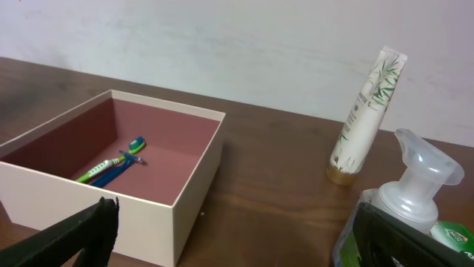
Moving the bottle near (415, 185) and the toothbrushes near (107, 165) only sideways so that one eclipses the other as seen from the camera, which gets eclipsed, the toothbrushes near (107, 165) or the bottle near (415, 185)?
the toothbrushes
Do you agree or disagree: the gripper isn't to the left of the bottle near (415, 185) in the wrist camera image.
disagree
Sweeping your gaze from the left side of the picture, which of the bottle near (415, 185) or the toothbrushes near (107, 165) would you notice earlier?
the toothbrushes
Should a person facing the camera turn right to look at the toothbrushes near (107, 165)?
yes
If the bottle near (415, 185) were picked up and set down right beside the toothbrushes near (107, 165), would it have moved mostly away from the camera or toward the camera?
away from the camera
